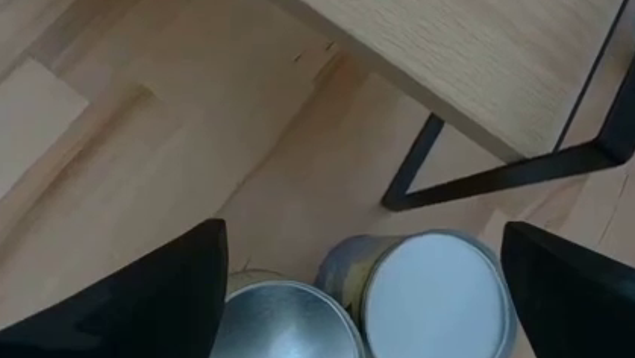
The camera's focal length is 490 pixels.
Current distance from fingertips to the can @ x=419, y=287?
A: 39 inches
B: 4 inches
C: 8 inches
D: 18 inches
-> B: 4 inches
